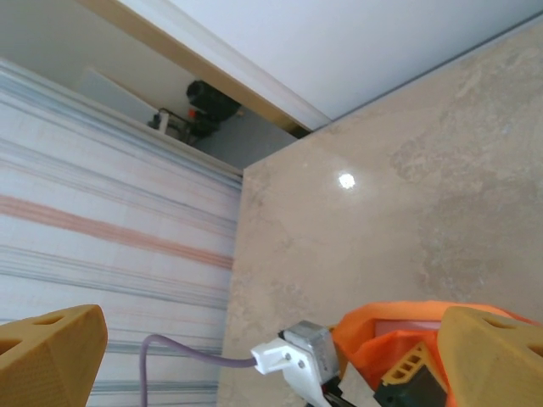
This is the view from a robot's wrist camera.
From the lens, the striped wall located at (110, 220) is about 72.4 centimeters away.
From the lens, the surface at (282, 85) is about 74.1 centimeters away.
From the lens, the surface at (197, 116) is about 310.6 centimeters away.
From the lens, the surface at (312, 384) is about 27.6 centimeters away.
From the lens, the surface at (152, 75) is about 277.0 centimeters away.
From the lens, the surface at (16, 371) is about 6.5 centimeters away.
